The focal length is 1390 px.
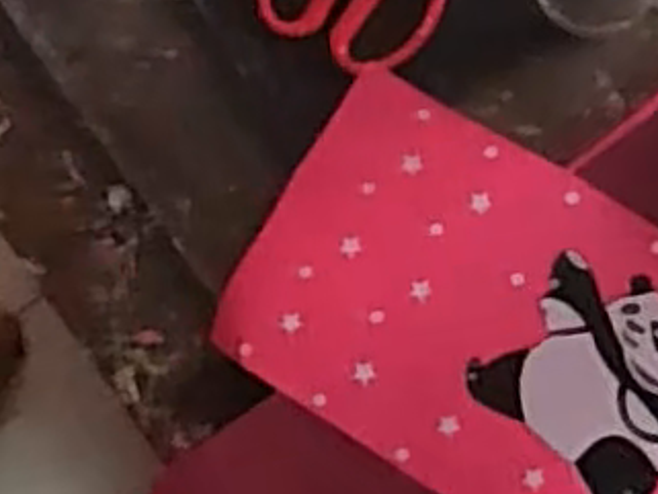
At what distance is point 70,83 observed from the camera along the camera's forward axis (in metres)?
0.731

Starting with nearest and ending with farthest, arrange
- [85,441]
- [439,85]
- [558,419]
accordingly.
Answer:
1. [558,419]
2. [439,85]
3. [85,441]

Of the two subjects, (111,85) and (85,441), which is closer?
(111,85)

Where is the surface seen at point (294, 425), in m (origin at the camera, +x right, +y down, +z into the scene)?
(-0.016, 0.084, 0.668)

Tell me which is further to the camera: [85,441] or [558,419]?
[85,441]

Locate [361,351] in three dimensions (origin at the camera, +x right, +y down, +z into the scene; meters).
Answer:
(0.016, 0.050, 0.667)

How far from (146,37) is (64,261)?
0.123 meters

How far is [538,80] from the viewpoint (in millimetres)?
709

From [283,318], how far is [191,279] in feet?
0.188

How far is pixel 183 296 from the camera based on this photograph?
706 mm

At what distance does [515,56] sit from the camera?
71.4cm

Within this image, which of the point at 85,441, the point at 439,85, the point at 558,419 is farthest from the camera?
the point at 85,441

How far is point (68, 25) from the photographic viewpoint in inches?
28.85

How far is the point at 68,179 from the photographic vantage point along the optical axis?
2.381 feet

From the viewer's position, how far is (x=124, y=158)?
0.723 metres

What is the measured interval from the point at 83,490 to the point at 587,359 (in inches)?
32.26

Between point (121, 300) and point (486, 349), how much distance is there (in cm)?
18.9

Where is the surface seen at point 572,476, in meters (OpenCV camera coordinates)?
(0.114, 0.106, 0.648)

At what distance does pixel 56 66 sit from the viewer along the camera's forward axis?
0.731m

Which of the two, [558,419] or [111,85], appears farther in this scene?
[111,85]

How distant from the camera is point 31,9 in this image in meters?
0.735

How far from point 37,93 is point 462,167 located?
0.227 metres

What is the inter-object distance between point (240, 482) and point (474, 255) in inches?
6.07
